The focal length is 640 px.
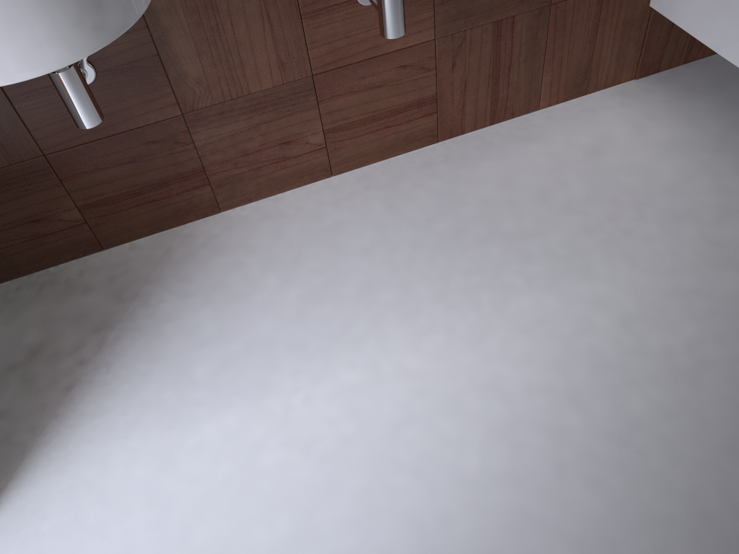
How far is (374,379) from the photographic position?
4.39 feet

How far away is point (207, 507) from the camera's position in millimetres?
1201

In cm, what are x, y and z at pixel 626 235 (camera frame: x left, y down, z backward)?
(-61, -10, -152)

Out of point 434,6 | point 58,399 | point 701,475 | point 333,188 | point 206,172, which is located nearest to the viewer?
point 701,475

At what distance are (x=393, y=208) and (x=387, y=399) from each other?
1.83ft

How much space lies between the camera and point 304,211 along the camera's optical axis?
5.53 ft

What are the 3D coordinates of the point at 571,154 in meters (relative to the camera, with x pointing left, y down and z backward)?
(-0.54, -0.33, -1.72)

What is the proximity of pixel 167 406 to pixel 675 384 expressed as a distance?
1.03 metres

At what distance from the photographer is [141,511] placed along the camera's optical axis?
121cm

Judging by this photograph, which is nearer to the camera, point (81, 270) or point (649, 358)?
point (649, 358)

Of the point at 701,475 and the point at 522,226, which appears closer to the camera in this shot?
the point at 701,475

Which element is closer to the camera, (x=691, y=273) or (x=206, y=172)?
(x=691, y=273)

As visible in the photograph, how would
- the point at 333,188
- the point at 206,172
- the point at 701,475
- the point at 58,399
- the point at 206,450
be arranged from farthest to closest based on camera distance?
the point at 333,188, the point at 206,172, the point at 58,399, the point at 206,450, the point at 701,475

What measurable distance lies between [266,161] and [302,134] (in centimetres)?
12

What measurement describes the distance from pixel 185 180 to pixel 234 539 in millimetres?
870

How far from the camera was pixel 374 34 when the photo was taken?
1496mm

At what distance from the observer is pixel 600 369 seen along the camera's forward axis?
130 cm

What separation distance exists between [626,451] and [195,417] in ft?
2.78

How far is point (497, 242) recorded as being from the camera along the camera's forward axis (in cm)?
154

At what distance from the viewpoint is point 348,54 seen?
1.51m

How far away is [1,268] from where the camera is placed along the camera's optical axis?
5.25 ft

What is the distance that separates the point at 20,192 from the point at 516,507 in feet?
4.16

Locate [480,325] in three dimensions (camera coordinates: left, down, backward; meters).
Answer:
(-0.24, 0.11, -1.40)
